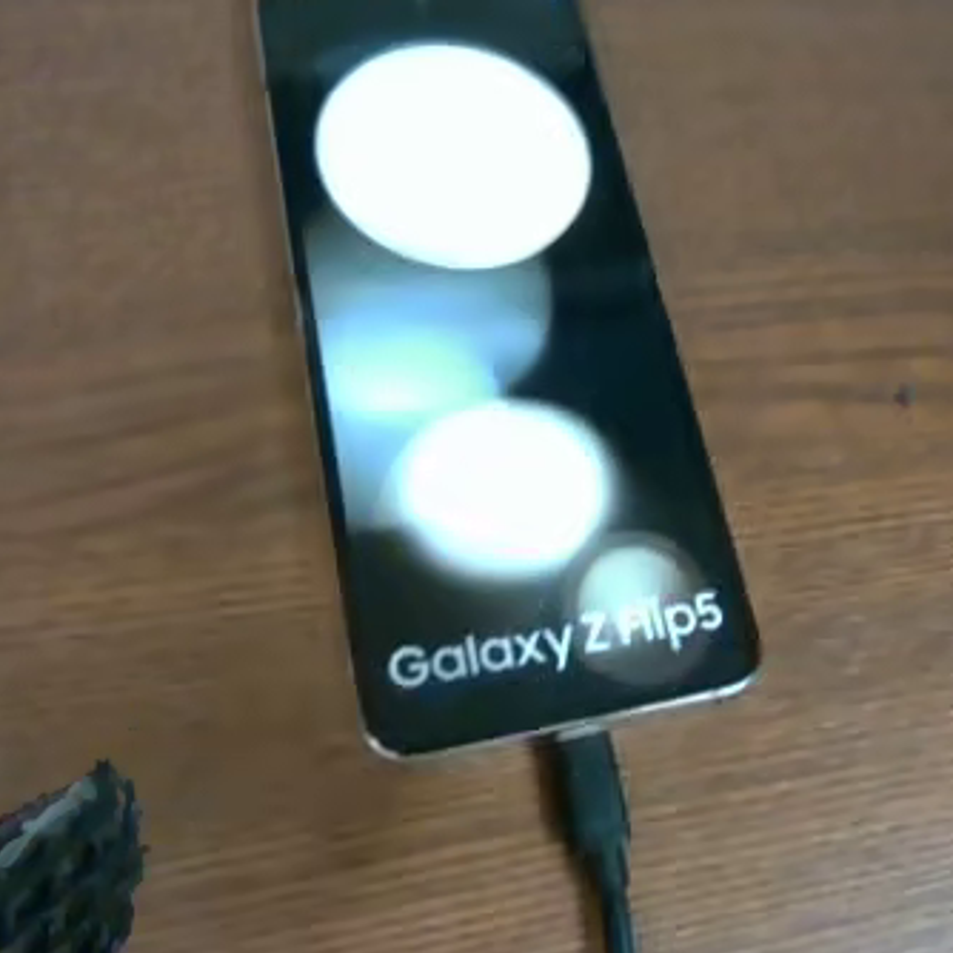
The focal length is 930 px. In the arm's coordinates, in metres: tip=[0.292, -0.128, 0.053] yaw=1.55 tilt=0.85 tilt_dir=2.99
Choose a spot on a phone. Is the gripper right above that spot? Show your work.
Phone: pixel (486, 372)
Spot straight below the gripper: (519, 862)
Gap right in the image: about -0.011 m
Gap up in the image: about 0.087 m
Image right, in the arm's axes = (cos(yaw), sin(yaw)) = (cos(1.55), sin(1.55)) = (0.021, 1.000)
Image up, in the arm's axes = (-sin(yaw), cos(yaw)) = (-1.000, 0.021)
Move = gap right * image right + gap up * image up = -0.011 * (0.021, 1.000) + 0.087 * (-1.000, 0.021) = (-0.087, -0.009) m
Target = tip + move = (0.292, -0.128) + (-0.087, -0.009) = (0.205, -0.137) m
Distance to move = sqrt((-0.087)^2 + (-0.009)^2) = 0.087 m
Lined up (within 0.02 m)? 0.087 >= 0.02, so no
